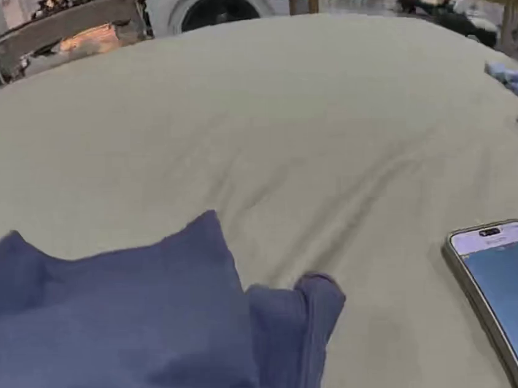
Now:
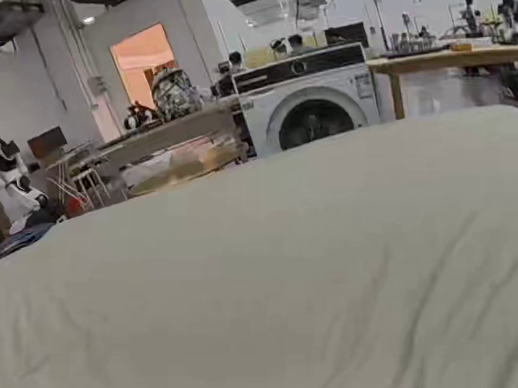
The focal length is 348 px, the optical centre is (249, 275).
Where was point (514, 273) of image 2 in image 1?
[371, 124]
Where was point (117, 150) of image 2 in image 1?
[14, 38]
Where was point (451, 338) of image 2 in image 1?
[275, 169]
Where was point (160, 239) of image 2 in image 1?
[23, 108]
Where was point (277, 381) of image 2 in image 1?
[74, 211]
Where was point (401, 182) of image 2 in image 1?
[278, 54]
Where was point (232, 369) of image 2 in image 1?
[38, 205]
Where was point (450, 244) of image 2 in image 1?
[306, 97]
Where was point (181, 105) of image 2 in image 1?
out of view
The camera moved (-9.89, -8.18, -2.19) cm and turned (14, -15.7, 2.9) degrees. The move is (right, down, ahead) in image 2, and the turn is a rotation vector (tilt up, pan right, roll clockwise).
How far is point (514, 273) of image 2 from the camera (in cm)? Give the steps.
In image 1: (371, 124)
Lens distortion: too large to triangulate
Depth by eye ≈ 32.3 cm
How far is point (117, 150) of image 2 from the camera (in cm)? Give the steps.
In image 1: (14, 38)
Lens distortion: too large to triangulate
Depth by eye ≈ 166.0 cm
